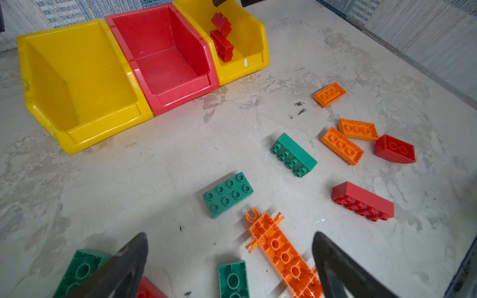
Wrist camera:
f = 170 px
1. If the picture were mirrored vertically, on which side of the orange brick located at (345, 148) would the green brick located at (226, 195) show up, right or left?
left
2. With the camera turned upside down around its lens axis, which side of the orange brick located at (345, 148) would the green brick located at (226, 195) be on, right or left?
right
